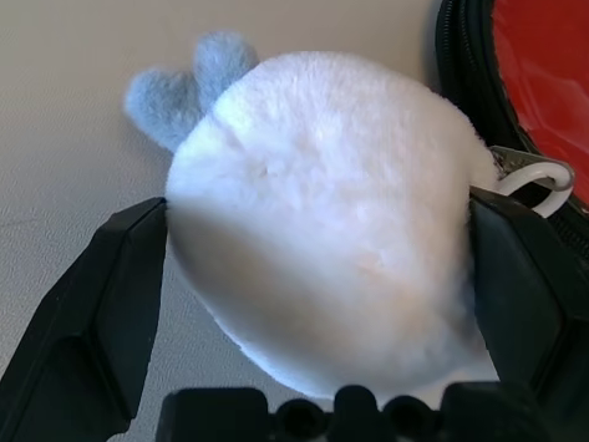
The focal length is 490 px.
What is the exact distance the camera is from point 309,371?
0.382 feet

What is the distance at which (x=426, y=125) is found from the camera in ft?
0.387

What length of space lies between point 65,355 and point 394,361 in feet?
0.220

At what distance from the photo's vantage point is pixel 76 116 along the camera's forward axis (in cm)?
16.0

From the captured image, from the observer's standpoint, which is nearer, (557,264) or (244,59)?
(557,264)

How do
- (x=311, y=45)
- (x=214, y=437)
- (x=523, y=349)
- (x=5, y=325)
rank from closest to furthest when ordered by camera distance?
(x=214, y=437)
(x=523, y=349)
(x=5, y=325)
(x=311, y=45)

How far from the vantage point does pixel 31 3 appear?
0.548 feet

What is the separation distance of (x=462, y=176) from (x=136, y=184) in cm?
10.1

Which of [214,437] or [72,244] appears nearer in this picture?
[214,437]

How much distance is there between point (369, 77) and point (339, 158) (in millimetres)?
24

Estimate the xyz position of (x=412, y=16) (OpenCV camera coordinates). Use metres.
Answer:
(0.052, -0.090, 0.213)

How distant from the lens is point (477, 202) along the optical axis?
11.2 cm

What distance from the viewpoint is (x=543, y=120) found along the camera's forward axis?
0.201m

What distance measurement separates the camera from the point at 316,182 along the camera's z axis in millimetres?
113

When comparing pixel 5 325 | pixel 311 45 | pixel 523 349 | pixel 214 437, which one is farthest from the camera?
pixel 311 45

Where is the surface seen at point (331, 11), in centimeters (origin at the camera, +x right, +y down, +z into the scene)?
(1.6, -8.8, 20.2)

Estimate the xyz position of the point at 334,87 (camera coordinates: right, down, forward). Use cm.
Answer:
(1.0, -3.3, 11.9)

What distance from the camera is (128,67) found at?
0.559 ft

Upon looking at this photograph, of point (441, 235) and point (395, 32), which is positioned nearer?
point (441, 235)

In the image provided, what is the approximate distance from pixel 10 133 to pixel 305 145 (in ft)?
0.333

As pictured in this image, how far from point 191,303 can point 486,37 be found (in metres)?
0.150

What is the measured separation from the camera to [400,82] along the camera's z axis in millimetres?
122

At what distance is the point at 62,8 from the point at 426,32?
0.484 feet
